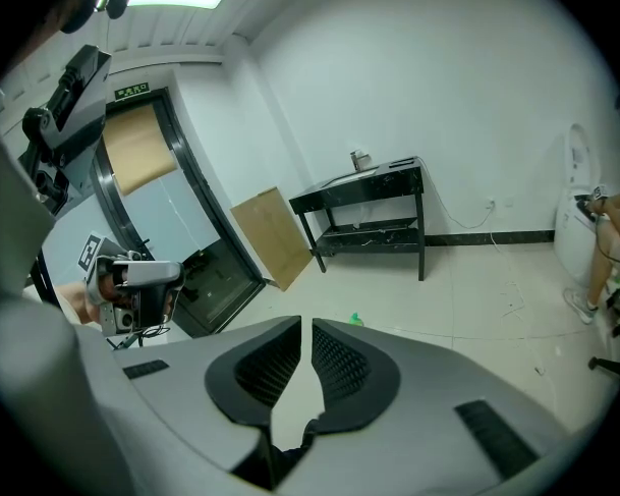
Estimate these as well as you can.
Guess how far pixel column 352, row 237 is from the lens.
1.31 meters
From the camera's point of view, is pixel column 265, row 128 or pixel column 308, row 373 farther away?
Pixel column 265, row 128
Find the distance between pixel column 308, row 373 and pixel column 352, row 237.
1.06 meters
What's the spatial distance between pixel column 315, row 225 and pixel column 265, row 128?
1.11 meters
